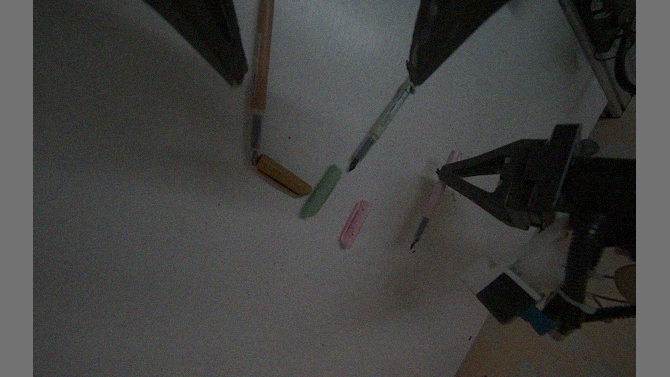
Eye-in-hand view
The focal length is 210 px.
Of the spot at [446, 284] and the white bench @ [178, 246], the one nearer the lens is the white bench @ [178, 246].
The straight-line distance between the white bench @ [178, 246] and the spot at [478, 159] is 0.30 meters.
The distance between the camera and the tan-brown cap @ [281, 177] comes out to 0.20 meters.
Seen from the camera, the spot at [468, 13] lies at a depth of 0.06 meters.
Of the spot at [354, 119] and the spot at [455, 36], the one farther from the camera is the spot at [354, 119].
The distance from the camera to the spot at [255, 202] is 0.20 meters.
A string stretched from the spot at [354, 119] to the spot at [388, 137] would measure 0.05 meters.
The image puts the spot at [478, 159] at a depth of 0.22 meters.
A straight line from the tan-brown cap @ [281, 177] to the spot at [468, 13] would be 0.16 meters long.
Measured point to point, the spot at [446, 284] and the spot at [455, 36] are 0.42 meters apart.
